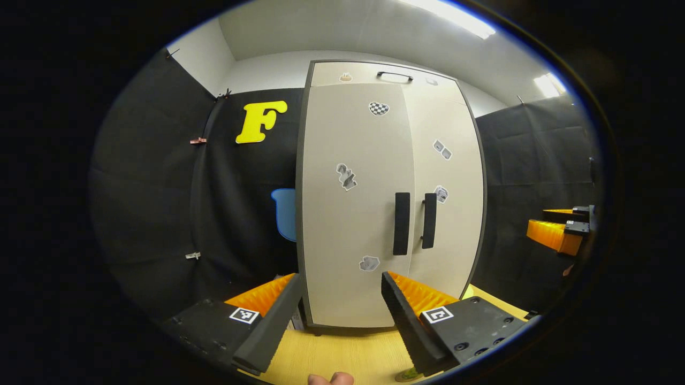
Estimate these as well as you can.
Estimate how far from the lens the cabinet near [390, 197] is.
14.1 in

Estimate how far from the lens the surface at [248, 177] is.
31.8 in

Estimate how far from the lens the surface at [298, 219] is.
15.1 in

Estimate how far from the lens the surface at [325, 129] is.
15.0 in

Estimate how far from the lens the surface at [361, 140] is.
14.6 in

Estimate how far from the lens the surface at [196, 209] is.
26.9 in

